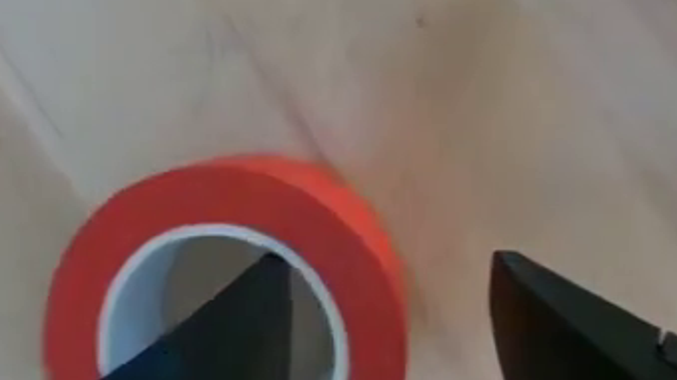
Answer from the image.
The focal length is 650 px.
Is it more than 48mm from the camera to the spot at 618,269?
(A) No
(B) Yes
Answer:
(B)
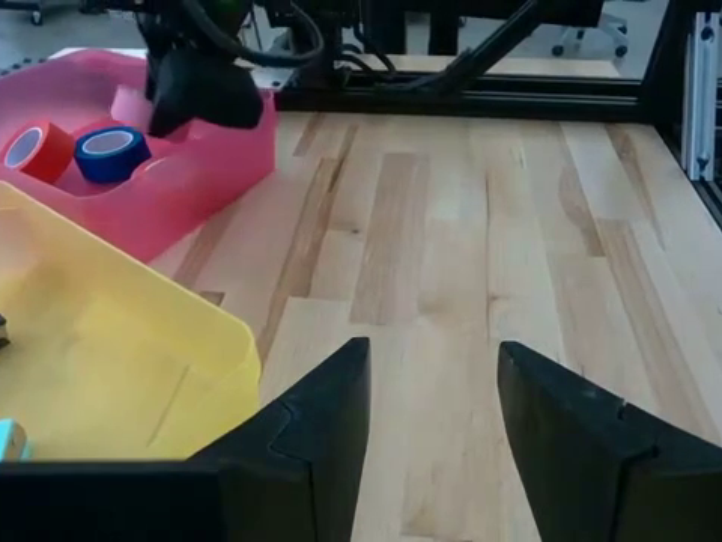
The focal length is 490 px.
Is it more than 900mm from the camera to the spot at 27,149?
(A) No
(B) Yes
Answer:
(A)
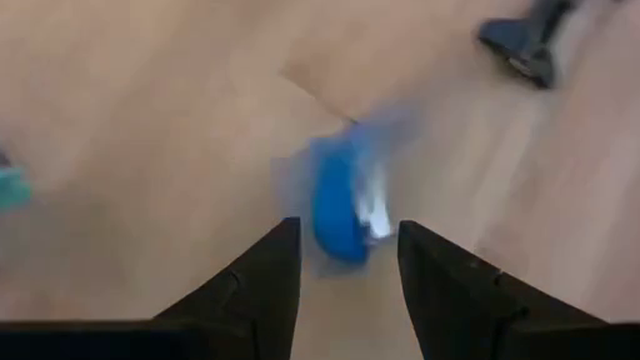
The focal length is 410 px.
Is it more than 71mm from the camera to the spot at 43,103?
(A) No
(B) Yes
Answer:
(B)
